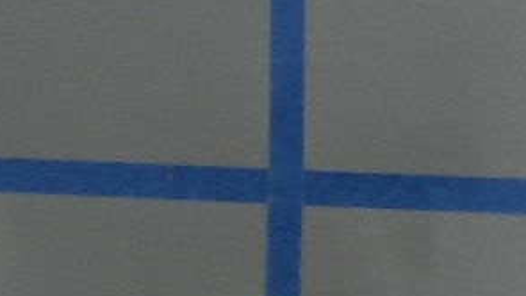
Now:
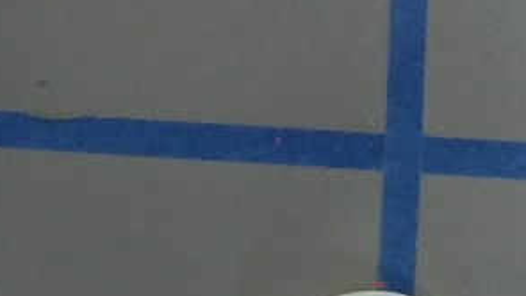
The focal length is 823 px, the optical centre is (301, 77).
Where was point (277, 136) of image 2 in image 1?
[168, 173]
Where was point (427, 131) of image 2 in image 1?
[307, 165]
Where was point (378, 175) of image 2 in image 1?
[263, 208]
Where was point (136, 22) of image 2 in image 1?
[37, 69]
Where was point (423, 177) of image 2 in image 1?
[305, 209]
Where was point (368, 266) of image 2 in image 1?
[255, 294]
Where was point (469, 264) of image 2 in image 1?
[349, 290]
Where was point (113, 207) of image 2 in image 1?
[17, 243]
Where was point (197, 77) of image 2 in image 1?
[93, 119]
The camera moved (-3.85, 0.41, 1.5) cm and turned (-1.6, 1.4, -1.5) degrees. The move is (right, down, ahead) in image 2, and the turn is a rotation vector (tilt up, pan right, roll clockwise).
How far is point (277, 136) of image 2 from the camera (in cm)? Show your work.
Match in image 1: (168, 173)
Lens distortion: small
With the camera's turn undone = (168, 173) rotated by (1.6, -1.4, 1.5) degrees = (146, 146)
Parallax in x = 146 − 277 = -131 px
Pixels from centre = 146 − 301 = -155 px
Depth = (focal length × move right − pixels from centre × move ahead) / parallax = (823 × (-3.85) − (-155) × 1.5) / (-131) = (-3168.55 − (-232.5)) / (-131) = -2936.05 / (-131) = 22.4 cm
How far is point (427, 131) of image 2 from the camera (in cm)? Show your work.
Match in image 1: (307, 165)
Lens distortion: small
With the camera's turn undone = (307, 165) rotated by (1.6, -1.4, 1.5) degrees = (285, 142)
Parallax in x = 285 − 427 = -142 px
Pixels from centre = 285 − 301 = -16 px
Depth = (focal length × move right − pixels from centre × move ahead) / parallax = (823 × (-3.85) − (-16) × 1.5) / (-142) = (-3168.55 − (-24)) / (-142) = -3144.55 / (-142) = 22.1 cm
